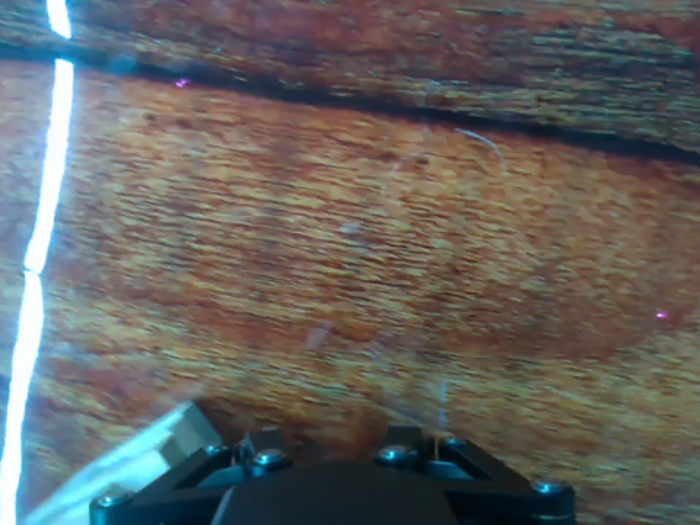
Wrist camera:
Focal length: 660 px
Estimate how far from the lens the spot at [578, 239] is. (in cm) 27.3
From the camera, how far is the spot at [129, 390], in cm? 31.4
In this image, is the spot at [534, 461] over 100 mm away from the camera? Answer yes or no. yes
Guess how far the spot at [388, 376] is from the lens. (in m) 0.296
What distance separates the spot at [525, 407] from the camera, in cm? 29.1
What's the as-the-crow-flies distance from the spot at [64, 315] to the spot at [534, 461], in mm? 226
